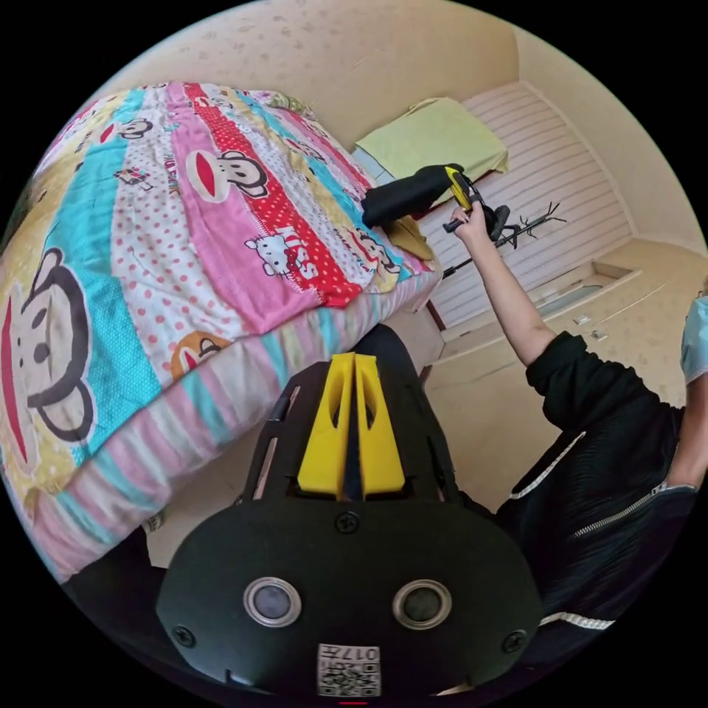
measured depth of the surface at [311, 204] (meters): 0.407
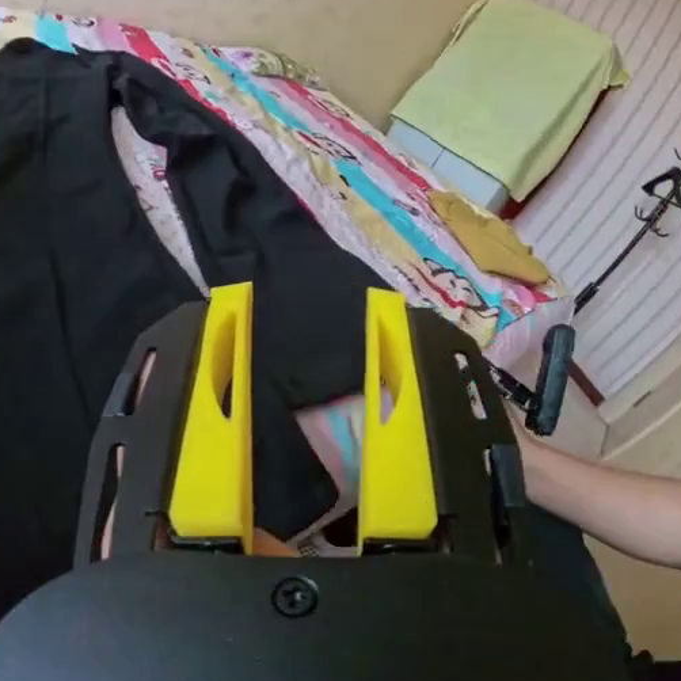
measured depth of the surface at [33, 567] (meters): 0.151
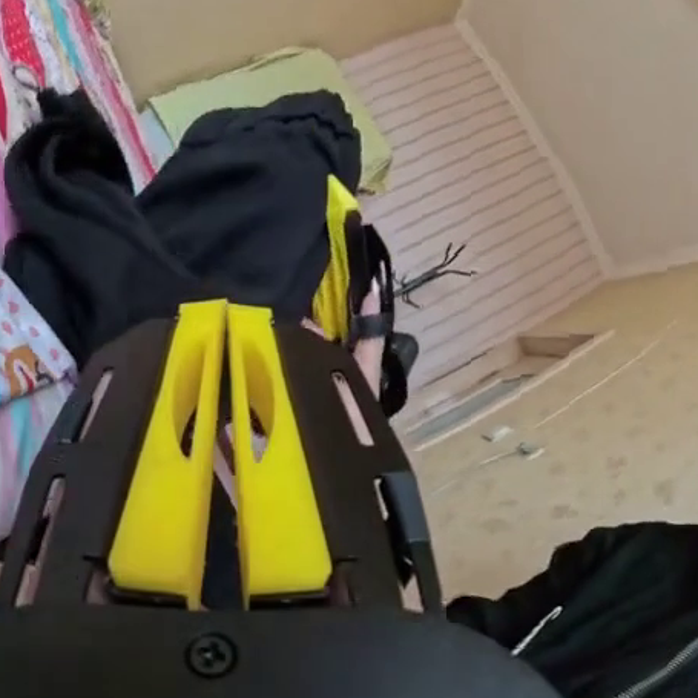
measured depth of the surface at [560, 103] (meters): 2.549
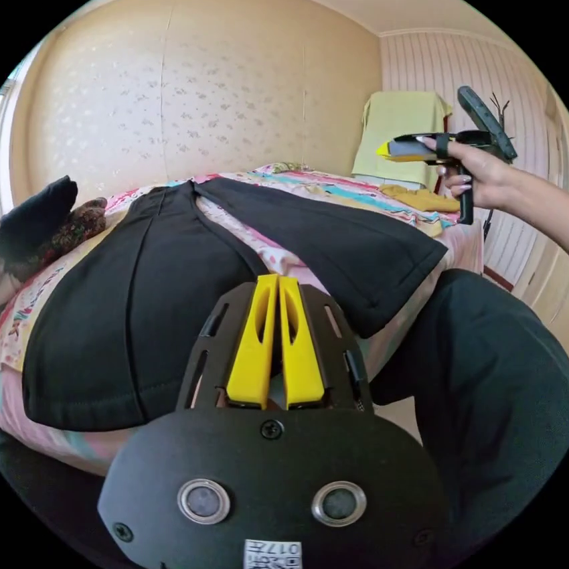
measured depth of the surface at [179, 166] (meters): 1.251
